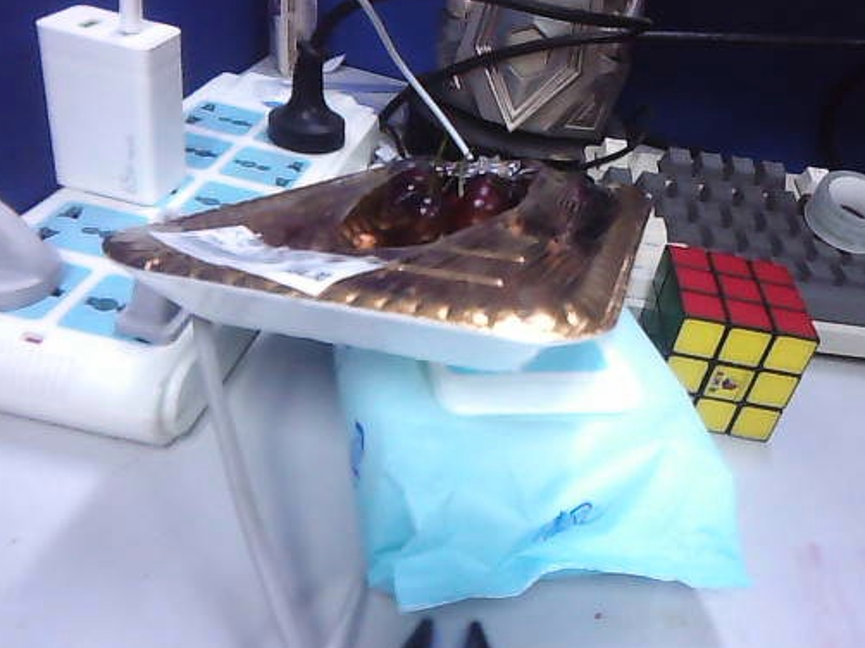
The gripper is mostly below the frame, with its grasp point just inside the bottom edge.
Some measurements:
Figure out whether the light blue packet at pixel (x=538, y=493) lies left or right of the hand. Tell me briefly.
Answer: From what I can see, right.
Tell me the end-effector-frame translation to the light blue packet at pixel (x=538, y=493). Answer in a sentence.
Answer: Move 12 mm to the right, 78 mm down and 110 mm forward.
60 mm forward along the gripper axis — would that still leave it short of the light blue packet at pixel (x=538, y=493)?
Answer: Yes.
